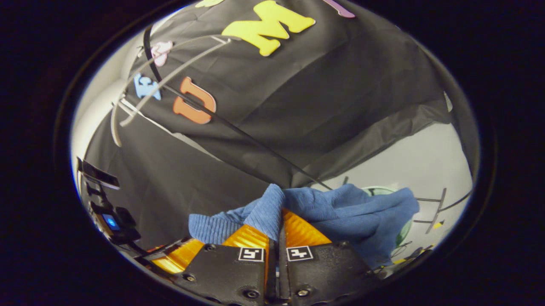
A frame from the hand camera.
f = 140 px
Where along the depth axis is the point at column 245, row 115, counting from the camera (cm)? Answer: The point at column 245, row 115 sits about 78.5 cm away.
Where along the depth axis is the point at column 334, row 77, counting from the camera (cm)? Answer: The point at column 334, row 77 sits about 55.6 cm away.
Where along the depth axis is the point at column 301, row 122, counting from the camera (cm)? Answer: The point at column 301, row 122 sits about 83.2 cm away.
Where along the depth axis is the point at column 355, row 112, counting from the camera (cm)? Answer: The point at column 355, row 112 sits about 72.1 cm away.
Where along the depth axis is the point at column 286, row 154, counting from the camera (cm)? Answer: The point at column 286, row 154 sits about 109.6 cm away.
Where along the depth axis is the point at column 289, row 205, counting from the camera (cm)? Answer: The point at column 289, row 205 sits about 15.1 cm away.
